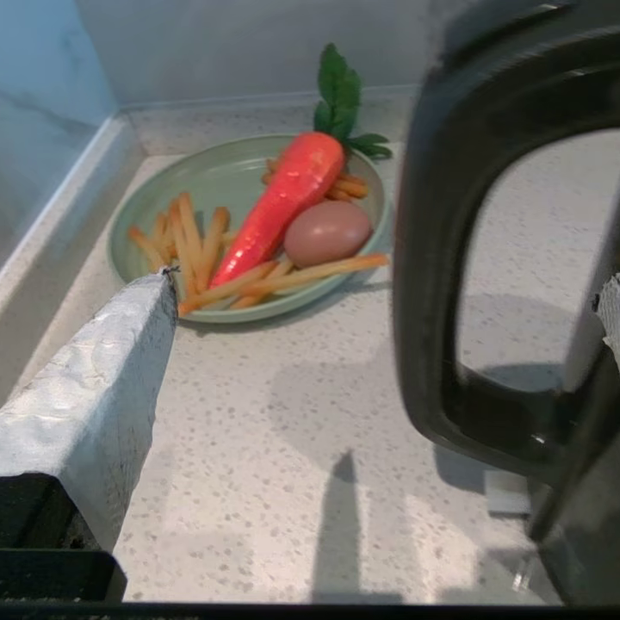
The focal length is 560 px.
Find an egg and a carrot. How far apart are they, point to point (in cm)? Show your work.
Egg: pixel (327, 232), depth ≈ 35.5 cm
Carrot: pixel (284, 202), depth ≈ 38.4 cm
Difference in the image plane ≈ 4.0 cm
Depth difference = 38.4 − 35.5 = 2.9 cm
Total distance = √(difference in the image plane² + depth difference²) = √(4.0² + 2.9²) = 4.9 cm
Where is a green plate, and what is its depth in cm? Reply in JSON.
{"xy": [220, 184], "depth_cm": 45.0}
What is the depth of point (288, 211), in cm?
38.4
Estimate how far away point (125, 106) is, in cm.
49.7
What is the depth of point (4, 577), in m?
0.067
